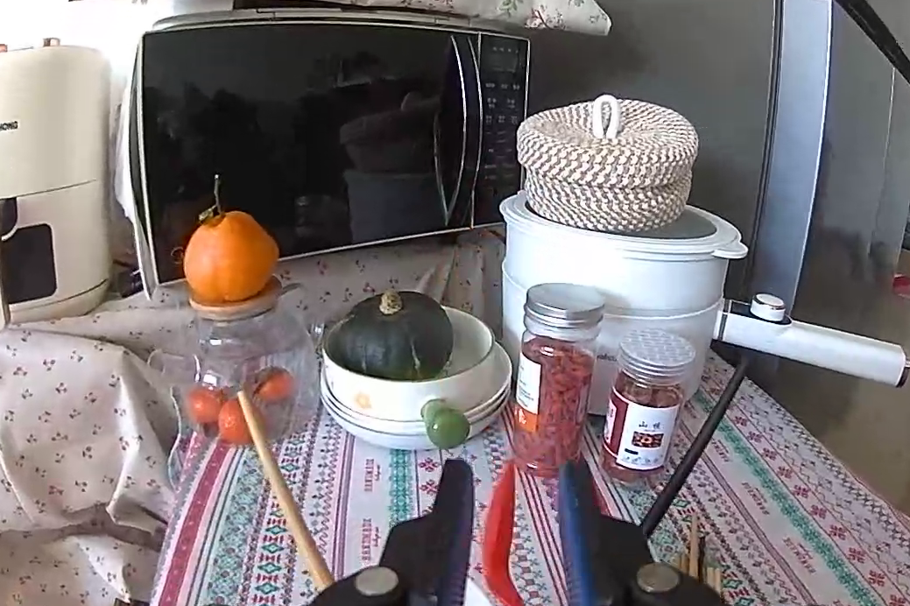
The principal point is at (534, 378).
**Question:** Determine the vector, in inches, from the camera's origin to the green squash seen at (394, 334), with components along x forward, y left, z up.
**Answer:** [16.8, 3.8, 0.3]

